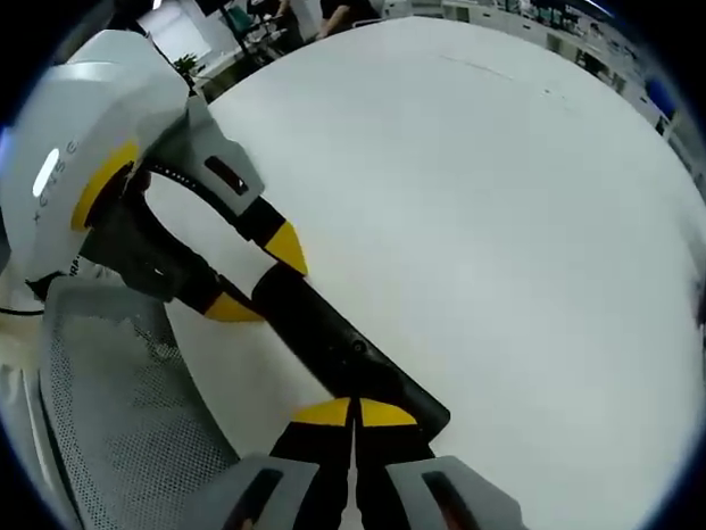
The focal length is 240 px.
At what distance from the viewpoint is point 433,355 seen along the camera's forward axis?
0.132 metres

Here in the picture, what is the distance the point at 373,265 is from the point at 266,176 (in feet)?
0.519

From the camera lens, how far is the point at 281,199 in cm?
21.2

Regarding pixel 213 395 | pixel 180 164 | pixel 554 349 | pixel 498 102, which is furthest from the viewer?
pixel 498 102

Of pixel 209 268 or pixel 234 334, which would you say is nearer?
pixel 209 268

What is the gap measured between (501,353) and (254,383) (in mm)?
171

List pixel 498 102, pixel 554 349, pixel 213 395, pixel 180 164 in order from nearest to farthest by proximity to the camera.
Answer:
pixel 180 164
pixel 554 349
pixel 213 395
pixel 498 102

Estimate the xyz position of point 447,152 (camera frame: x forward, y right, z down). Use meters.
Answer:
(0.191, 0.086, -0.104)

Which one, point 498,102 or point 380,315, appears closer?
point 380,315

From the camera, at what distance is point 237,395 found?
147mm

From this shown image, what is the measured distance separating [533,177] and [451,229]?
0.108 meters

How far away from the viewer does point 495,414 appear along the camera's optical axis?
10.7cm

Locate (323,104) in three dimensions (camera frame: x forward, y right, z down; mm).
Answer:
(275, -40, -223)

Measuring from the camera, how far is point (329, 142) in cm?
23.1

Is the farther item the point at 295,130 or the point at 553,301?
the point at 295,130

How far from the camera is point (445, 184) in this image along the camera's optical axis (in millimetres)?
178

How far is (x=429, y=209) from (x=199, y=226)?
240mm

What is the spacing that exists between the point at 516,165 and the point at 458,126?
73mm

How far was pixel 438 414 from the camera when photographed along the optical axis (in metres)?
0.108

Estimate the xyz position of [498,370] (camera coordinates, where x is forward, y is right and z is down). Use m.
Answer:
(0.118, 0.090, 0.063)

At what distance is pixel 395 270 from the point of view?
160mm

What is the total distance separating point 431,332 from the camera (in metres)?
0.138

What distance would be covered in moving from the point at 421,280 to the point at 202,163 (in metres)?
0.144
